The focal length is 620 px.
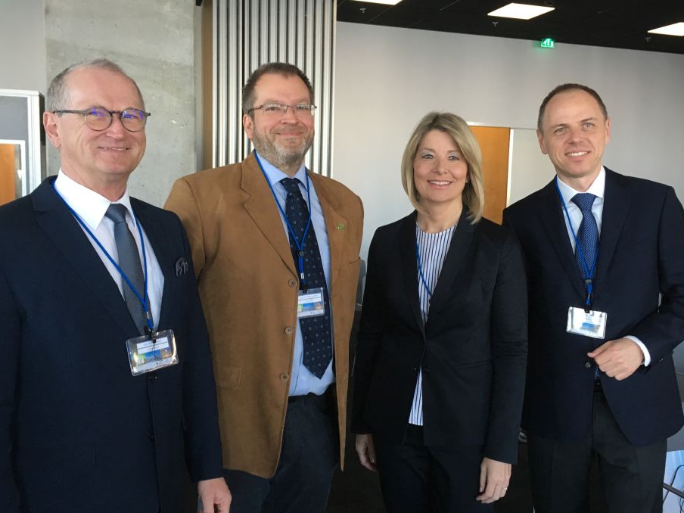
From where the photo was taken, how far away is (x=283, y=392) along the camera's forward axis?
191 centimetres

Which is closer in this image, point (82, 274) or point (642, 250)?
point (82, 274)

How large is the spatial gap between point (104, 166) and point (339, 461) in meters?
1.25

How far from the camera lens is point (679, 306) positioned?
202 centimetres

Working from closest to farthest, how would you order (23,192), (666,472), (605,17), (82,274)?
(82,274)
(666,472)
(23,192)
(605,17)

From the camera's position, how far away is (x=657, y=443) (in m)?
2.01

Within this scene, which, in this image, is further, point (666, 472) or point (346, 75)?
point (346, 75)

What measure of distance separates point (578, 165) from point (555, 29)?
27.6 feet

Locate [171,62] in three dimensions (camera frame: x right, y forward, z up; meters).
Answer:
(-1.19, 4.32, 1.36)

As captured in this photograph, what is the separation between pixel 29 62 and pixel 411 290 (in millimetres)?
8014

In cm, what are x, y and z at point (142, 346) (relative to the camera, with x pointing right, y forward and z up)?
(-46, 145, -21)

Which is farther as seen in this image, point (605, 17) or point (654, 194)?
point (605, 17)

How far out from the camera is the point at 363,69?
9.59 meters

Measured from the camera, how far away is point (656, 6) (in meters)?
7.92

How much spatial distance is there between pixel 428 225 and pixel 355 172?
7709 mm

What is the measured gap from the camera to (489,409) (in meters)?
1.99

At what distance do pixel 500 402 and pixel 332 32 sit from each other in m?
6.95

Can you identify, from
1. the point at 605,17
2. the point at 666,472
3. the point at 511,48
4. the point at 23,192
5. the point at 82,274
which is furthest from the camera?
the point at 511,48

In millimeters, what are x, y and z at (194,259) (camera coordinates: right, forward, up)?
(-457, 1917, -10)

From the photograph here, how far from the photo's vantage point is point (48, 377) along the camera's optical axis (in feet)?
4.37

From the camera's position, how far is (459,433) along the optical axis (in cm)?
194

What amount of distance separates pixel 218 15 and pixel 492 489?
7.13 m

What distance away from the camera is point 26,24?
322 inches
